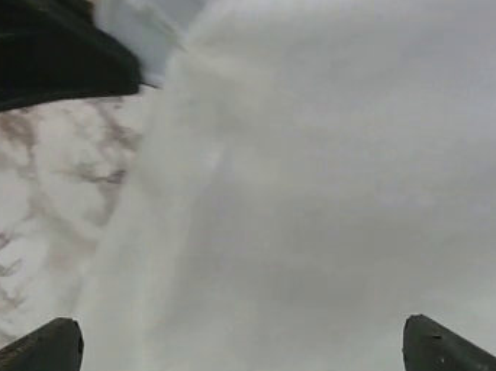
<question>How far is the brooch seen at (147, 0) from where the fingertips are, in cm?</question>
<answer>10.2 cm</answer>
